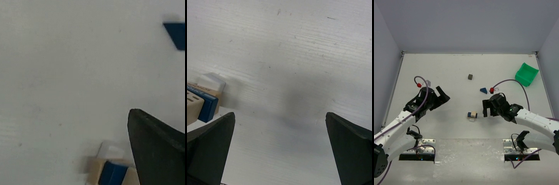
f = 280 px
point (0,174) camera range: 270 mm
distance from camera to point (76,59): 304 mm
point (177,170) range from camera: 88 mm
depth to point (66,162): 325 mm
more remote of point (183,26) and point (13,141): Point (183,26)
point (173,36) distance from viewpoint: 409 mm
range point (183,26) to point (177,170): 333 mm
